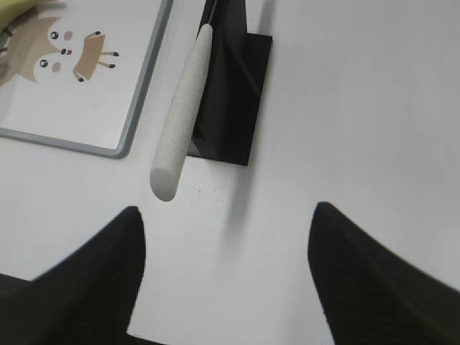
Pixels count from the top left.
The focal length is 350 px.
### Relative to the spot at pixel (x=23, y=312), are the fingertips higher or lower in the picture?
higher

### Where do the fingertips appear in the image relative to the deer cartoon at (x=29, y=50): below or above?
below

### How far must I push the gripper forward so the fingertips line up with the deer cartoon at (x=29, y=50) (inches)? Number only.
13.9

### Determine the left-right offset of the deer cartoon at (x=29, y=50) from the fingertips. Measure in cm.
23.2 left

